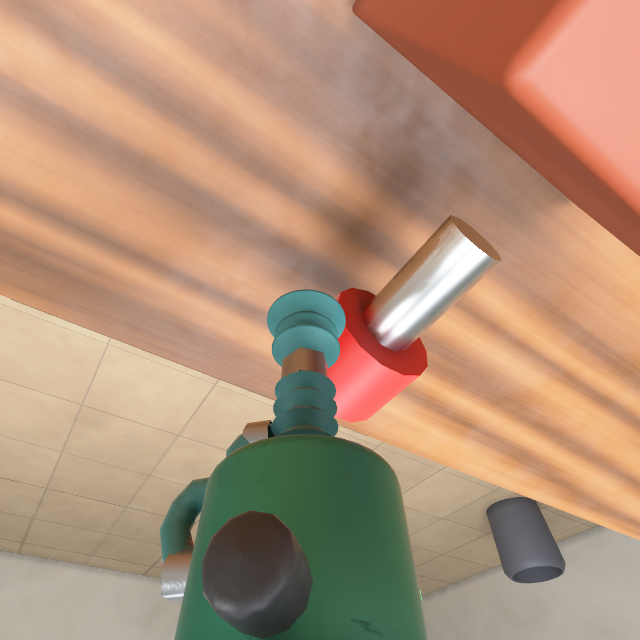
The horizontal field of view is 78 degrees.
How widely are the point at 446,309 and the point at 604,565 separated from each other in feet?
9.955

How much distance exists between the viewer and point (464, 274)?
5.72 inches

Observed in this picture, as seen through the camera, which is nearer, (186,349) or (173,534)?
(173,534)

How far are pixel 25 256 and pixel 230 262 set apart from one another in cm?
11.9

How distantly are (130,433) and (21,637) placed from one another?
175.5cm

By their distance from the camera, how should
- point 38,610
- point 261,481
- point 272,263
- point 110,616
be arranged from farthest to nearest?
point 110,616, point 38,610, point 272,263, point 261,481

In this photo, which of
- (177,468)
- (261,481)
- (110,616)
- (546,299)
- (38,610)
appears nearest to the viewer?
(261,481)

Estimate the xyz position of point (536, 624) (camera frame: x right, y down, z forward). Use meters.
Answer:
(1.357, 1.909, 2.457)

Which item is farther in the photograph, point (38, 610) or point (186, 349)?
point (38, 610)

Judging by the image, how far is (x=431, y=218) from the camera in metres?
0.217

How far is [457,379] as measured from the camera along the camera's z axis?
304mm

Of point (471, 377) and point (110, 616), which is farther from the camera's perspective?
point (110, 616)

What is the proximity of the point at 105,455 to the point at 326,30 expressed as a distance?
2.065 meters

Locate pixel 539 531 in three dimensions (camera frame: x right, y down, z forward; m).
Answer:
(1.121, 1.080, 2.002)

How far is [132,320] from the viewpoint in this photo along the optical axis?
0.856 feet

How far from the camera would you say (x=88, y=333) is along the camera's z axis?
1.329 m

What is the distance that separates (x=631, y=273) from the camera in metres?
0.243

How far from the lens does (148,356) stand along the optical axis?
1.404 meters

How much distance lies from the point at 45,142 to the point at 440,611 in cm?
384.1

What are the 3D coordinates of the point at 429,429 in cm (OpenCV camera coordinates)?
(9.7, 9.7, 34.7)

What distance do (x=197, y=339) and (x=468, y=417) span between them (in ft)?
0.763

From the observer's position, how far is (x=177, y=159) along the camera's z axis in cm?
19.5

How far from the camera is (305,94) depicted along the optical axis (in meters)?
0.178
